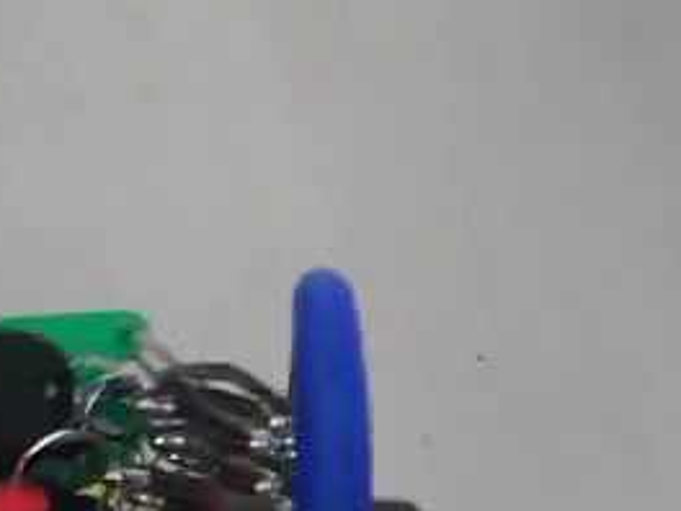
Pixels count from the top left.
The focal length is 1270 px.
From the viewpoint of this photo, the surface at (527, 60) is 52.5 cm away.
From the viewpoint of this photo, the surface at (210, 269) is 47.6 cm away.
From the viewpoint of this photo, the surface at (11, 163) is 47.6 cm away.
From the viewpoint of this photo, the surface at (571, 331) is 49.3 cm away.
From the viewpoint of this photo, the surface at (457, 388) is 47.8 cm away.
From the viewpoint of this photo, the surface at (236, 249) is 48.0 cm away.
